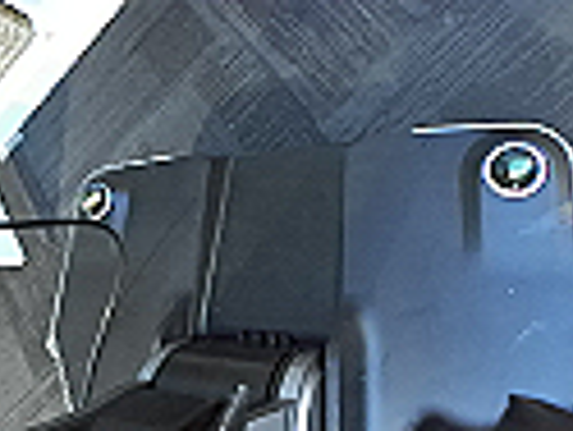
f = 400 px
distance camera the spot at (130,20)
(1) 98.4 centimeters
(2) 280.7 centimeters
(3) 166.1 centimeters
(1) 98.4 centimeters
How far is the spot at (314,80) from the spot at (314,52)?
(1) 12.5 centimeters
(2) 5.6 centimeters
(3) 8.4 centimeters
(2) 5.6 centimeters
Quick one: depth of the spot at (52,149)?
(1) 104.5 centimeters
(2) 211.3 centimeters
(1) 104.5 centimeters
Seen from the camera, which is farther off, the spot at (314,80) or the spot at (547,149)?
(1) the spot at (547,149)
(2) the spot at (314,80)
(2) the spot at (314,80)
